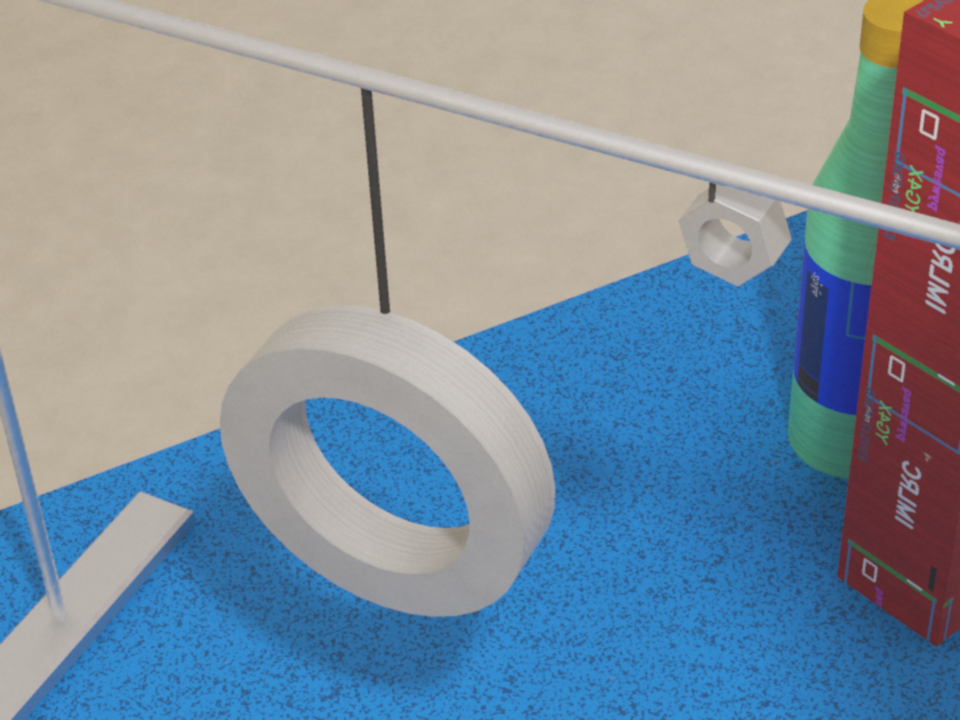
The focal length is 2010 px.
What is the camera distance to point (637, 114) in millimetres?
2693

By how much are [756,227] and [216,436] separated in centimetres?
46.9

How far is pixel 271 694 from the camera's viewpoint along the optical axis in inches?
33.35

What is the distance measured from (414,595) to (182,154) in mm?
2032

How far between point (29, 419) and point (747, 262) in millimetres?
1813

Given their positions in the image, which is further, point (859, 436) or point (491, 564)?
point (859, 436)

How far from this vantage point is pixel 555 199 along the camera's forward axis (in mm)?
2556

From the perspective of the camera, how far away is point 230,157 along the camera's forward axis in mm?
2651

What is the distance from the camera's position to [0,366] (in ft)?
2.534

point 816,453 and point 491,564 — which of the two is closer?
point 491,564

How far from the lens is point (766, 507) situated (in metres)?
0.920

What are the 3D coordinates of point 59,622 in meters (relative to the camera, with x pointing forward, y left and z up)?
(0.866, 0.181, -0.113)

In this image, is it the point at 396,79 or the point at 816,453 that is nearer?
the point at 396,79

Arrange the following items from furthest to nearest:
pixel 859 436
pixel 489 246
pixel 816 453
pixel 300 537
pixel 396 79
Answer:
pixel 489 246, pixel 816 453, pixel 859 436, pixel 300 537, pixel 396 79

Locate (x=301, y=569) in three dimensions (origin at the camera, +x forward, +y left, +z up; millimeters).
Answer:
(901, 80, -94)

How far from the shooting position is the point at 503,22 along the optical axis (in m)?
2.881

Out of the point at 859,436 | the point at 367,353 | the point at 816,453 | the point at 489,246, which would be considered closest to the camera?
the point at 367,353

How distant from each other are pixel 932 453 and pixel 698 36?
2.102 metres

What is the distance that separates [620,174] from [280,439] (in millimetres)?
1940

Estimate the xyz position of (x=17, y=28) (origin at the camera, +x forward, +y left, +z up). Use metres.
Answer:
(2.916, 0.670, 0.480)

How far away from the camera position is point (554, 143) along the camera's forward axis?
2649 mm

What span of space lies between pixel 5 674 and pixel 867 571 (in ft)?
1.209

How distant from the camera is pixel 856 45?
2803 millimetres
